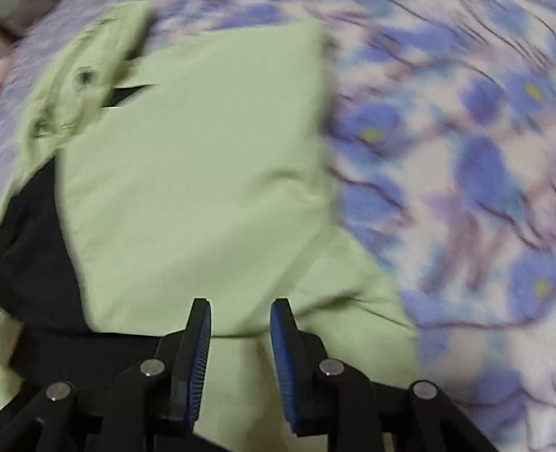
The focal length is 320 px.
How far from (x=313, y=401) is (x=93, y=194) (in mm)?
265

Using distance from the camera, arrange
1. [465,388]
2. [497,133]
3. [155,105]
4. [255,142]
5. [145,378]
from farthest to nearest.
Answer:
[155,105], [255,142], [497,133], [465,388], [145,378]

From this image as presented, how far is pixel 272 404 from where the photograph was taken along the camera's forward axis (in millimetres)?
148

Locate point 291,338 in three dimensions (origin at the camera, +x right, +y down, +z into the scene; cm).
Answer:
(0.5, 3.5, 9.5)

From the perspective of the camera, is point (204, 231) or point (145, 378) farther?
point (204, 231)

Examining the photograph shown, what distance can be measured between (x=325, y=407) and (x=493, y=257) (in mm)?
122

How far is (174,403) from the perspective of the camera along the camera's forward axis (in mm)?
65

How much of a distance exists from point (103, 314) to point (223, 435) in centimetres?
12.7

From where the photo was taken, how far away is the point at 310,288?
6.05 inches

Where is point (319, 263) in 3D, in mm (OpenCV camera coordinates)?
(21, 19, 158)

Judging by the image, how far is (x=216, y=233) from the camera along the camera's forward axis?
189 mm

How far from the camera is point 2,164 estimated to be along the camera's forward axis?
0.430 metres

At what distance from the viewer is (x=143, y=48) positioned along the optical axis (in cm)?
30.6

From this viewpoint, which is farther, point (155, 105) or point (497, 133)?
point (155, 105)

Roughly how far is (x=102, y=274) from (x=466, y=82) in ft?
0.981

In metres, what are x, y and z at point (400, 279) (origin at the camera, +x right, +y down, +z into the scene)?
(0.063, 0.027, 0.151)

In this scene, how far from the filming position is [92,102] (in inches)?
11.04

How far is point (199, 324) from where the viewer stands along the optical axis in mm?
99

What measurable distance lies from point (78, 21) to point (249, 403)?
0.945 m

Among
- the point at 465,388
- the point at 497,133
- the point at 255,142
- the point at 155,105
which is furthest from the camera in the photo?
the point at 155,105

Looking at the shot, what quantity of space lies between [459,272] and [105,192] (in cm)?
27.4

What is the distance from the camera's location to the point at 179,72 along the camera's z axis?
0.810 ft

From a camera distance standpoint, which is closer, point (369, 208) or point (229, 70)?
point (369, 208)
